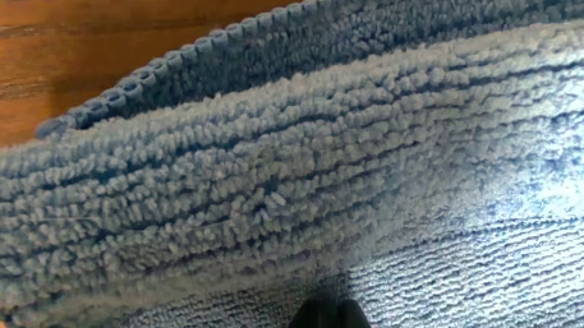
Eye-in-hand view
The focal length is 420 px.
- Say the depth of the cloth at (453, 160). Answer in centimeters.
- 7.4 centimeters
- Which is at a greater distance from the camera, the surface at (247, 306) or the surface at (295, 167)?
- The surface at (247, 306)
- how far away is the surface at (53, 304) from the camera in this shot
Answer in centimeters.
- 6.7 centimeters
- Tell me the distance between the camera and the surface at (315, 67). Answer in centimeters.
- 8.6 centimeters
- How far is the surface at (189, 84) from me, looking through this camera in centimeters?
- 8.5 centimeters
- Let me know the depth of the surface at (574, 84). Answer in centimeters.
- 7.2 centimeters
